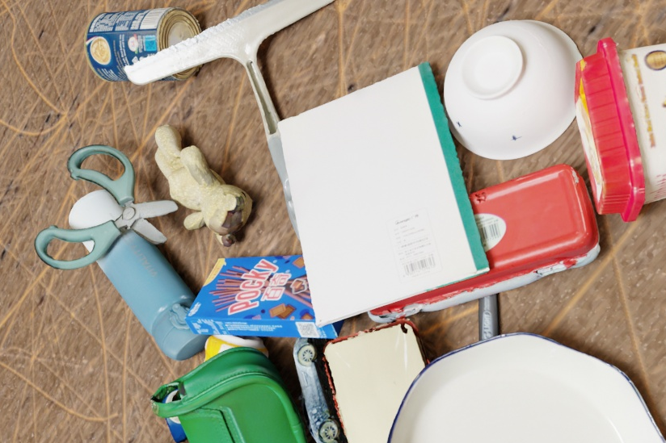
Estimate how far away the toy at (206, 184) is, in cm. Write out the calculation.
Edges: (155, 133), (247, 220)
Real size ≈ 13.3 cm
Apparent size = √((247 - 155)² + (220 - 133)²) = 127 px
Focal length ≈ 740 px
Depth = focal length × real size / apparent size = 740 × 13.3 / 127 = 77.5 cm
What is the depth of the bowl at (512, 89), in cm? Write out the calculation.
Edges: (512, 20), (512, 159)
Real size ≈ 11.3 cm
Apparent size = 159 - 20 = 139 px
Depth = focal length × real size / apparent size = 740 × 11.3 / 139 = 60.2 cm
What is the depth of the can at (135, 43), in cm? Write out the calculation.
Edges: (86, 35), (200, 32)
Real size ≈ 12.5 cm
Apparent size = √((200 - 86)² + (35 - 32)²) = 114 px
Depth = focal length × real size / apparent size = 740 × 12.5 / 114 = 81.1 cm
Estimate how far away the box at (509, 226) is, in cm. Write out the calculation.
Edges: (368, 312), (599, 236)
Real size ≈ 20.2 cm
Apparent size = √((599 - 368)² + (312 - 236)²) = 243 px
Depth = focal length × real size / apparent size = 740 × 20.2 / 243 = 61.5 cm
